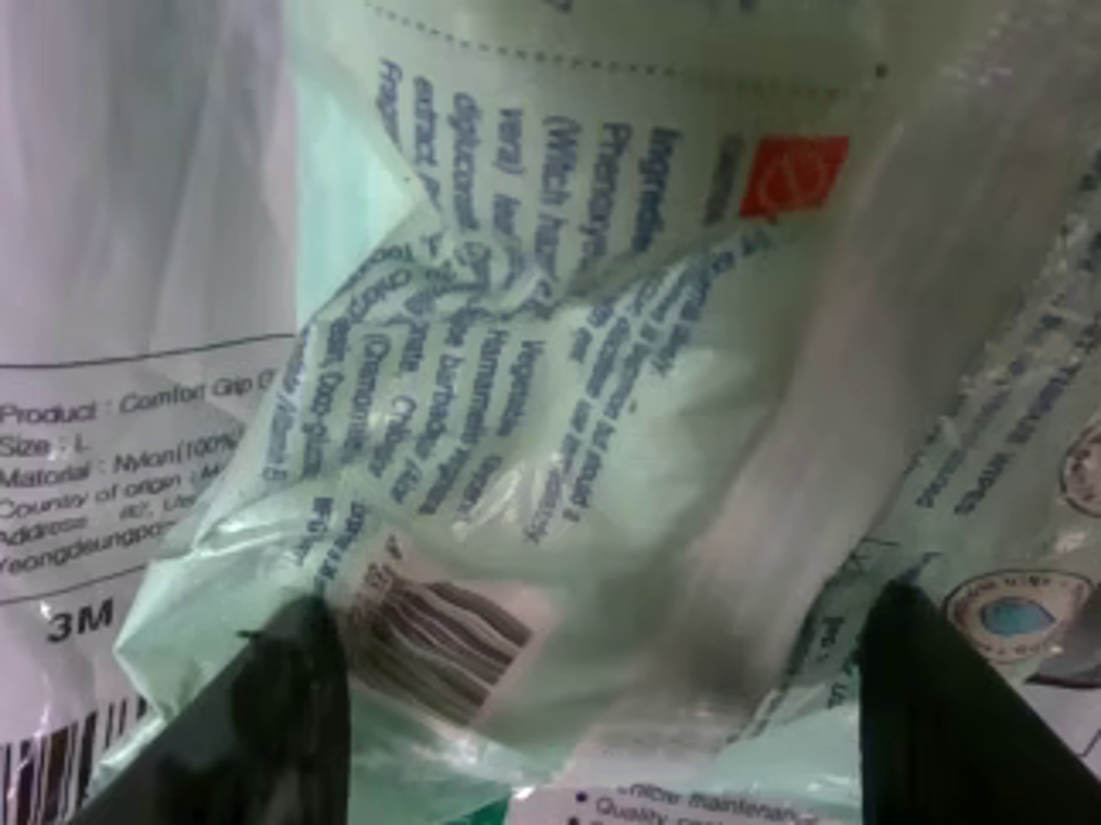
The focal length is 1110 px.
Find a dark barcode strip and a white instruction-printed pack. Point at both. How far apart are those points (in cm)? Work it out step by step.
Dark barcode strip: pixel (444, 642), depth ≈ 8.2 cm
White instruction-printed pack: pixel (618, 124), depth ≈ 6.3 cm
Gap in the image plane ≈ 3.8 cm
Depth gap = 8.2 − 6.3 = 1.9 cm
Straight-line distance = √(gap in the image plane² + depth gap²) = √(3.8² + 1.9²) = 4.2 cm
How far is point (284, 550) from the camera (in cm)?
8.0
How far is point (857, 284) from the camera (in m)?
0.071
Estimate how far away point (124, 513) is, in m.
0.088
